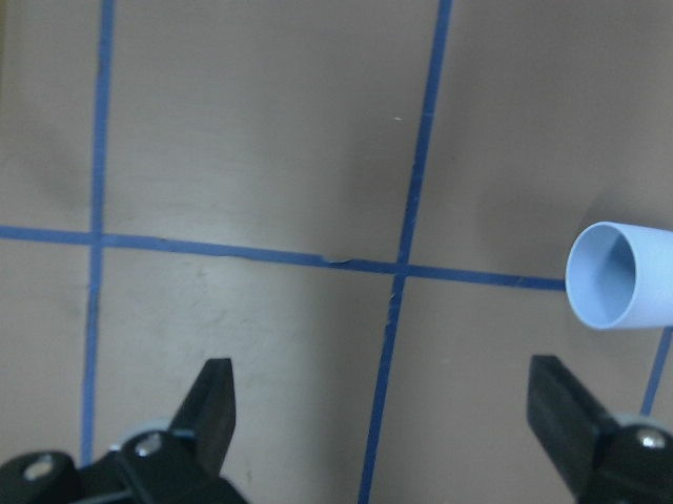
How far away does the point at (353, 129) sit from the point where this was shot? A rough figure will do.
35 centimeters
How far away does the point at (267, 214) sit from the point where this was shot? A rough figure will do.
35 centimeters
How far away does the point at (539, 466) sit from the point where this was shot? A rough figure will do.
41 centimeters
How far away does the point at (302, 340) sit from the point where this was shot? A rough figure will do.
37 centimeters
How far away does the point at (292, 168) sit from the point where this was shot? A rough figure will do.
35 centimeters
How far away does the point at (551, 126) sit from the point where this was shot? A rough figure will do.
38 centimeters
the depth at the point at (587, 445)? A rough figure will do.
10 centimeters
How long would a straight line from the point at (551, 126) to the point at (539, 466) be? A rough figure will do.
28 centimeters
